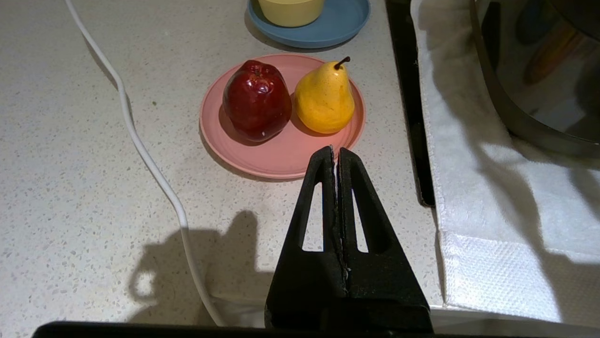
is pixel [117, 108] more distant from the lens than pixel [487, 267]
yes
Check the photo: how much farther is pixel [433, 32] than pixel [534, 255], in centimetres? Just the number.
16.3
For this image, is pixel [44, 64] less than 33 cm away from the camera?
no
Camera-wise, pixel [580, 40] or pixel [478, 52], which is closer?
pixel [580, 40]
